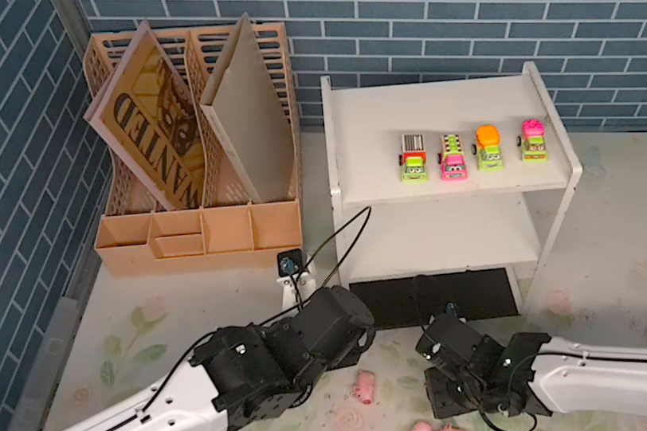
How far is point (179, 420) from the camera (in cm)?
47.9
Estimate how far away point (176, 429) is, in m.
0.475
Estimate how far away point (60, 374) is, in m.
0.918
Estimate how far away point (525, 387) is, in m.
0.604
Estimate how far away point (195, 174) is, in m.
1.065
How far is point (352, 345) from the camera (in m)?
0.592
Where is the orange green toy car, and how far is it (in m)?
(486, 148), 0.697 m
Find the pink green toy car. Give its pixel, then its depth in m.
(531, 139), 0.704 m
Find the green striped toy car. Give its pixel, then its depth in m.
(454, 167), 0.684 m
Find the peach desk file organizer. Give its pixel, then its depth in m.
(199, 143), 1.044 m
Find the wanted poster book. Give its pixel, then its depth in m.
(147, 107), 0.945 m
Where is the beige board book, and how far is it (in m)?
(242, 100), 0.978 m
